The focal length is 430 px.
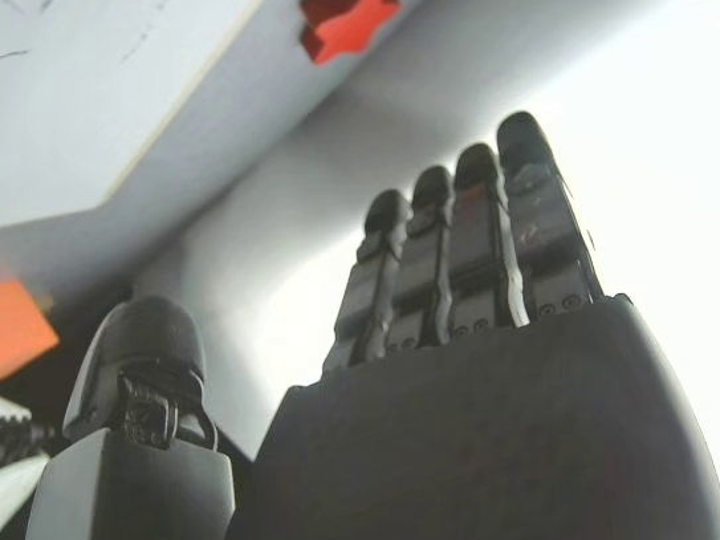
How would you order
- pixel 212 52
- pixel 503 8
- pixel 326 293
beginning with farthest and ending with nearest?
pixel 326 293 → pixel 503 8 → pixel 212 52

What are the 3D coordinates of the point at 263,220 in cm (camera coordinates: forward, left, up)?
(43.4, 9.5, 4.8)

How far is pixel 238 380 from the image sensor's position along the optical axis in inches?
19.25

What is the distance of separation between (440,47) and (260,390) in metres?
0.378

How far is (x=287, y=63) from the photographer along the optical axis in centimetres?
27.6

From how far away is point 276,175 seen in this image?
0.417 meters

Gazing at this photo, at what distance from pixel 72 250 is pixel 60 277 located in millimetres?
65

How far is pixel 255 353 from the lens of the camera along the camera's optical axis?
47.5cm

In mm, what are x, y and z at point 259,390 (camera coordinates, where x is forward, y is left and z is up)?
(485, 111, -134)

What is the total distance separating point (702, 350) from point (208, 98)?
38.6 centimetres

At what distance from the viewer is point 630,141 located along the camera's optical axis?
0.974ft

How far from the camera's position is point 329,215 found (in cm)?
40.8

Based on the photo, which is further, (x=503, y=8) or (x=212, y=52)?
(x=503, y=8)

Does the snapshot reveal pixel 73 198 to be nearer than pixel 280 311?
Yes

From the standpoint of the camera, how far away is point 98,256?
0.401 m

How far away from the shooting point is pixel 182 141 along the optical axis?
286 mm

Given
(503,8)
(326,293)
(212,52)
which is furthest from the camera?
(326,293)

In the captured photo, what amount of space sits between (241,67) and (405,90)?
142 millimetres

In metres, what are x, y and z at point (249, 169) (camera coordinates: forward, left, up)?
(0.422, 0.104, 0.095)

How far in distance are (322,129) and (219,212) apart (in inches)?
5.69

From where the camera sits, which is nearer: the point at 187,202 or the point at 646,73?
the point at 646,73

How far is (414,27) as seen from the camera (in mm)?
326
